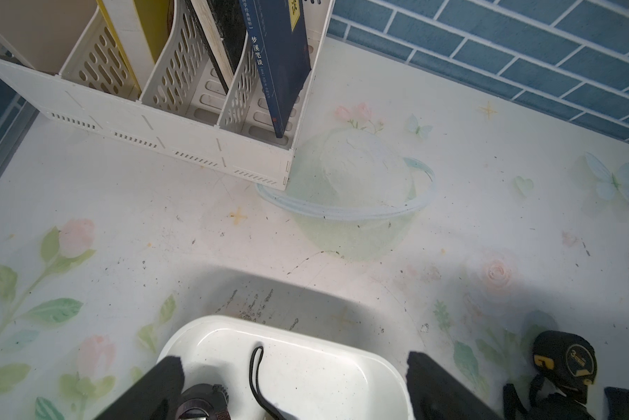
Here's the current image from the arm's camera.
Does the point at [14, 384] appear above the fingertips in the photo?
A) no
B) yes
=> A) no
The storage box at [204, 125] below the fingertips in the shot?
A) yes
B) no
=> B) no
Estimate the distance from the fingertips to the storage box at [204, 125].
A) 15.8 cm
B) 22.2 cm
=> B) 22.2 cm
